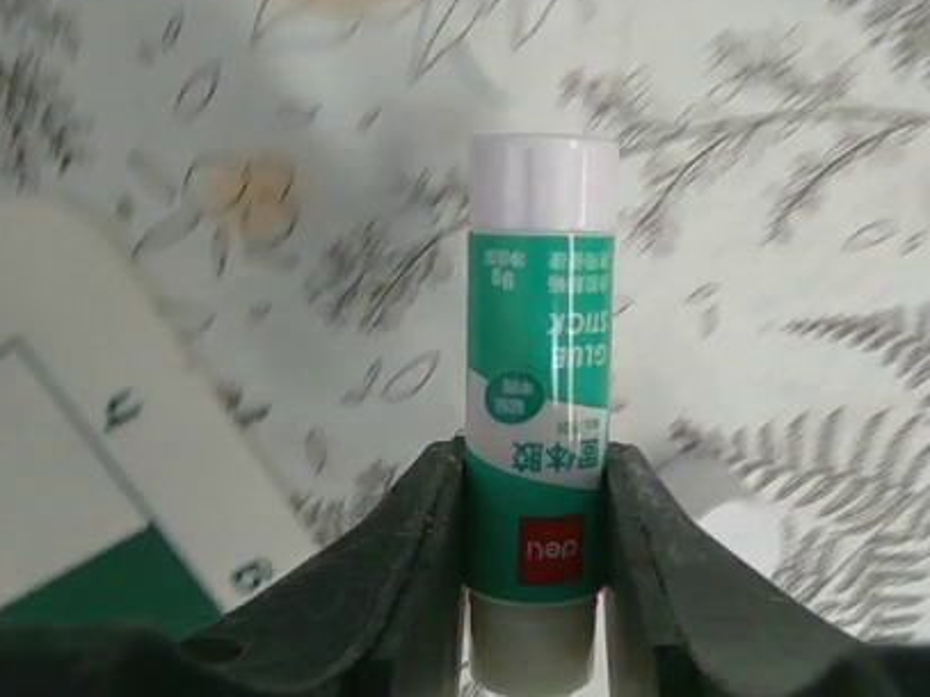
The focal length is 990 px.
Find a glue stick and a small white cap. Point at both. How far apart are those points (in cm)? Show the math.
Glue stick: pixel (542, 172), depth ≈ 12.0 cm
Small white cap: pixel (528, 638), depth ≈ 12.8 cm
Offset across the image ≈ 5.9 cm
Depth offset = 12.8 - 12.0 = 0.8 cm
Straight-line distance = sqrt(offset across the image^2 + depth offset^2) = sqrt(5.9^2 + 0.8^2) = 6.0 cm
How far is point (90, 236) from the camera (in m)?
0.152
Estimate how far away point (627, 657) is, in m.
0.113
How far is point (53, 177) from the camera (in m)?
0.149
